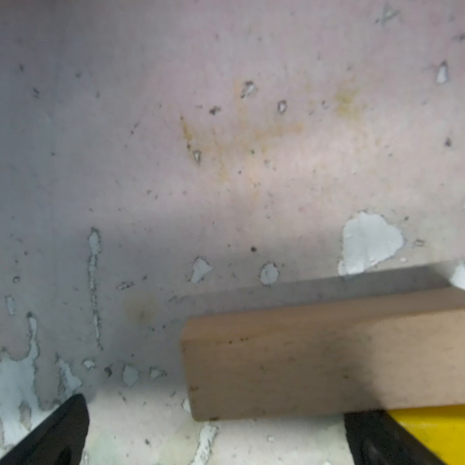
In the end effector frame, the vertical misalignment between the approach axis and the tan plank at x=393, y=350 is 2.8 cm up.
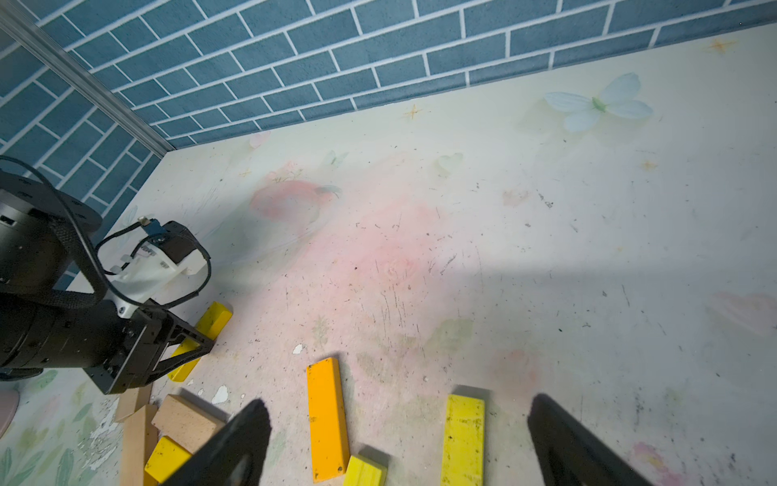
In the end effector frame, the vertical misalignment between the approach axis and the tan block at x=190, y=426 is 19.4 cm down.
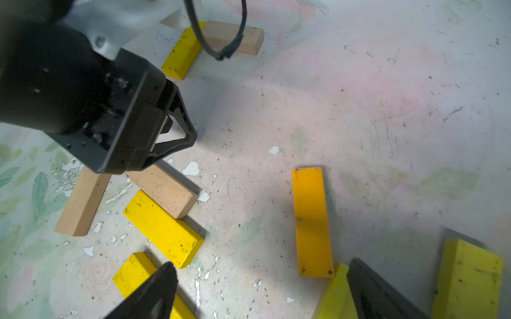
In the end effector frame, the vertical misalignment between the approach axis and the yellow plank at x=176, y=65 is 9.1 cm up.
